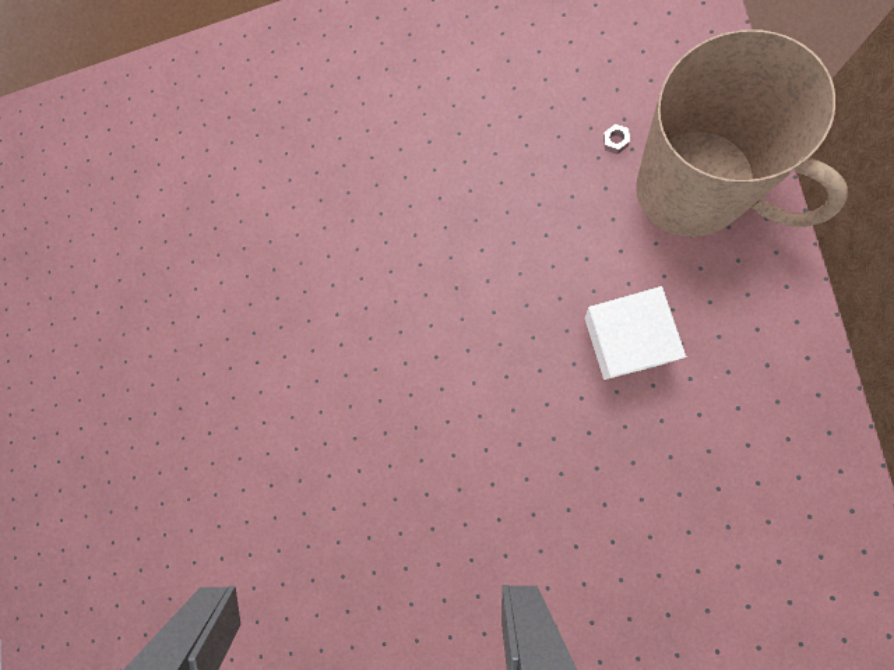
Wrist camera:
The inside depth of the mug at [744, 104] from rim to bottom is 0.112 m.
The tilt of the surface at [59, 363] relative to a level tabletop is 0°.
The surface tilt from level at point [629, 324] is 0°.
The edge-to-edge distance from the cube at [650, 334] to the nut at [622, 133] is 0.128 m.
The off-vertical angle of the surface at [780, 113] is 2°.
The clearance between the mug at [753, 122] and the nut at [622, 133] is 0.018 m.
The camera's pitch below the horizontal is 76°.
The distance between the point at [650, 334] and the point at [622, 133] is 0.183 m.
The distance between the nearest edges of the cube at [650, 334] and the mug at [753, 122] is 0.056 m.
